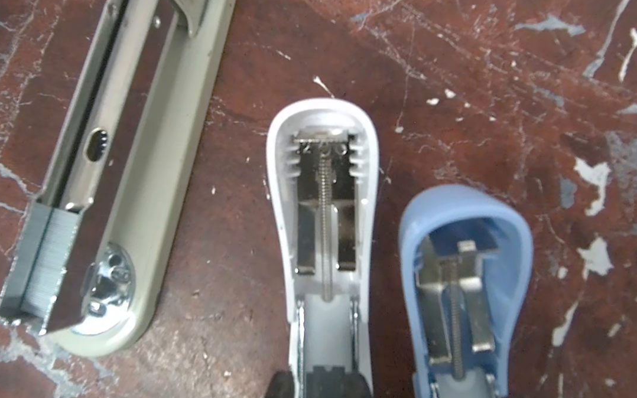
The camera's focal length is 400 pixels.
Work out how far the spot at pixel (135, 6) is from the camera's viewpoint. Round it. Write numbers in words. eleven centimetres
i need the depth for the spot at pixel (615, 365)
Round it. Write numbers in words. twelve centimetres
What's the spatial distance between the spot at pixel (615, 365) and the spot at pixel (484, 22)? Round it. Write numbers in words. eleven centimetres
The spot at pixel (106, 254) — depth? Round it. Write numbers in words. thirteen centimetres
